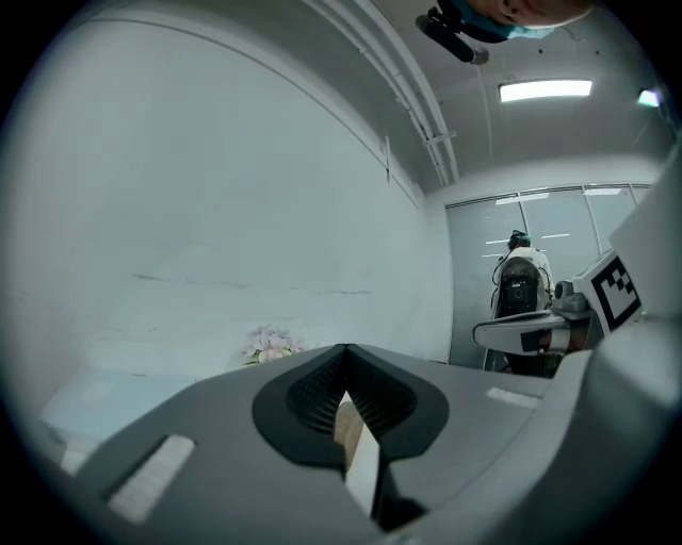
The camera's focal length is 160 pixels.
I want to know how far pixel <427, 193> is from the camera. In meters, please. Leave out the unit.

2.243

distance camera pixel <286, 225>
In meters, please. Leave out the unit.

0.550

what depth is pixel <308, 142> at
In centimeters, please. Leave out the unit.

62.7

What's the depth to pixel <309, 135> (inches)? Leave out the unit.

24.9

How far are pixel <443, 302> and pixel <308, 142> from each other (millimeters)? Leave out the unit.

2260

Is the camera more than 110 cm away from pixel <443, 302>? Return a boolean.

true

